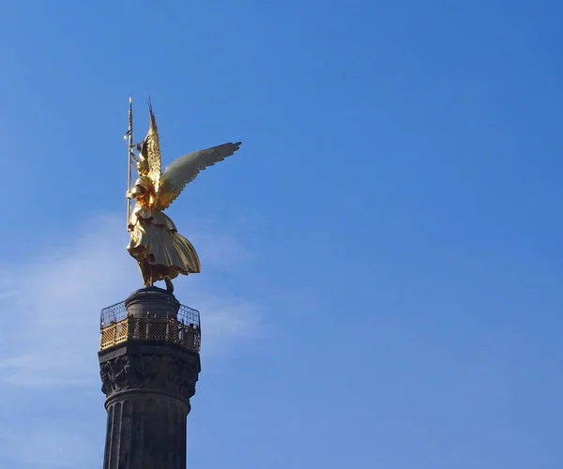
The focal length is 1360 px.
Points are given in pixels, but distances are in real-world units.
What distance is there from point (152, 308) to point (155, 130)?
9.99 m

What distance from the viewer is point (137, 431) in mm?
56500

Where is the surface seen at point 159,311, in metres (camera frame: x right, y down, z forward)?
(-5.30, 3.38, 59.16)

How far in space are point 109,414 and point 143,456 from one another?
2.96m

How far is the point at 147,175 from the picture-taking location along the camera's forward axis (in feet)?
208

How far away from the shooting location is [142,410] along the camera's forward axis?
57.1 metres

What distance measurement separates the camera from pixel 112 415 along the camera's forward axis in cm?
5762

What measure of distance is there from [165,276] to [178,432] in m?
7.62

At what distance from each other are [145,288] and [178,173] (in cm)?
645

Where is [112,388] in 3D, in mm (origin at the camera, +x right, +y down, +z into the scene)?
(-7290, 6644, 58344)

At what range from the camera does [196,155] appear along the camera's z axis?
64.9 m

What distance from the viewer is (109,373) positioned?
58.4m

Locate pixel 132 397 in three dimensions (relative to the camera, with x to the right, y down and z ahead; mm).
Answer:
(-6295, 6891, 57375)

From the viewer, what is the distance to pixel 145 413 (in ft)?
187

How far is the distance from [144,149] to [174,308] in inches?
341

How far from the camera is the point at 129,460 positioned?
183ft

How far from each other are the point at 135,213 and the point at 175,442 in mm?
11185

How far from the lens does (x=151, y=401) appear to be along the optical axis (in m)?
57.3
